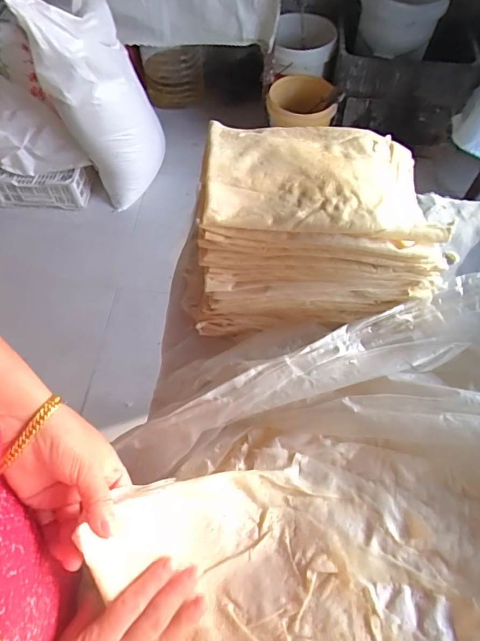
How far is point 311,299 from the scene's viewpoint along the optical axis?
46.7cm

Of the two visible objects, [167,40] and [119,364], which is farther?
[167,40]

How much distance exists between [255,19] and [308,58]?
260 millimetres

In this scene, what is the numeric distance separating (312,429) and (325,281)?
0.149 m

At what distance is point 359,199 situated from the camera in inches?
15.65

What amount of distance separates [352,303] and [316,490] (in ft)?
0.645

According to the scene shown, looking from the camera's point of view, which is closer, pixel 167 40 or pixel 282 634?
pixel 282 634

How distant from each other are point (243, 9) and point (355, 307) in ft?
4.145

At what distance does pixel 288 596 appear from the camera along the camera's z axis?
361 mm

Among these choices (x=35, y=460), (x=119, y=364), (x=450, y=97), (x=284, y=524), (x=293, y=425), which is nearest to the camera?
(x=35, y=460)

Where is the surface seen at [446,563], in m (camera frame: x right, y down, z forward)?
(0.180, 0.212, 0.375)

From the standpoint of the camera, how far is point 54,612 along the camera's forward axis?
32.7 cm

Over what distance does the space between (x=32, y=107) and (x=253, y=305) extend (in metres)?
1.333

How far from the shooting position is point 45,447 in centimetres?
32.0

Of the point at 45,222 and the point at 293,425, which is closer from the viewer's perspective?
the point at 293,425

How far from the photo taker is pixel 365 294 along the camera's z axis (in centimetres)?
45.3

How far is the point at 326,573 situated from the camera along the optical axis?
36.6 cm

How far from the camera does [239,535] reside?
1.270 ft

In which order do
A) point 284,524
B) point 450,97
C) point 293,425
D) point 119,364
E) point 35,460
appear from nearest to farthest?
point 35,460
point 284,524
point 293,425
point 119,364
point 450,97

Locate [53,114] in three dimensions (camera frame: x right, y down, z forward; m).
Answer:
(-0.607, -0.668, 1.393)

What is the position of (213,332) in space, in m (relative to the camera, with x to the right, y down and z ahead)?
(-0.032, 0.015, 0.519)

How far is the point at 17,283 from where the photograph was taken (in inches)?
55.94

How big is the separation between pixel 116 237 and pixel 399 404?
135.5 centimetres
